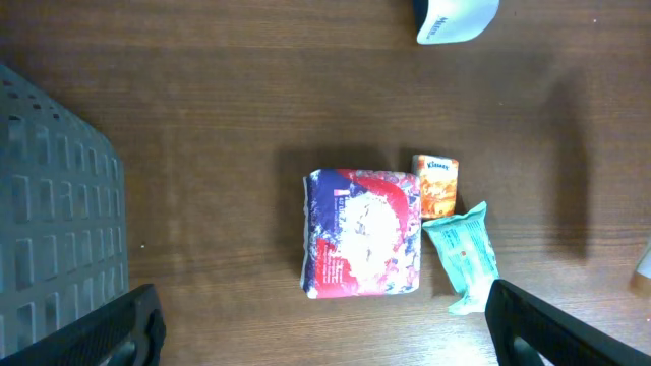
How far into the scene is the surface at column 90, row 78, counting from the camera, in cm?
37.2 cm
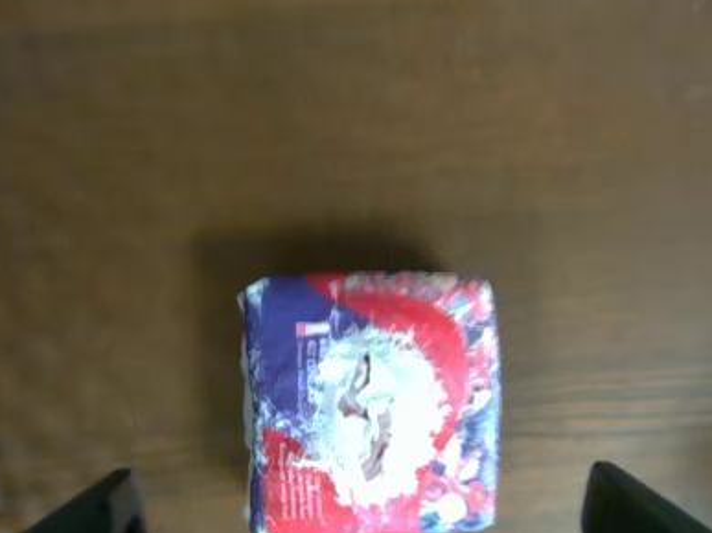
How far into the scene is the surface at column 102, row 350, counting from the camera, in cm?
34.4 cm
